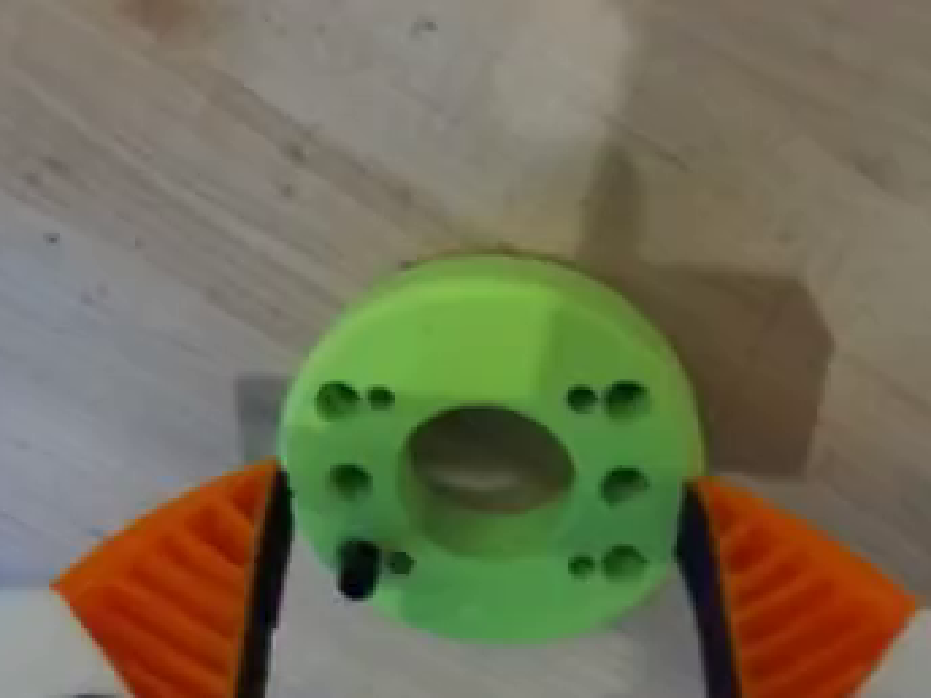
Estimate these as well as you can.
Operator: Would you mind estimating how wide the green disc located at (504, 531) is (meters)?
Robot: 0.086
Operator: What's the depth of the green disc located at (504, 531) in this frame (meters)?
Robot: 0.223
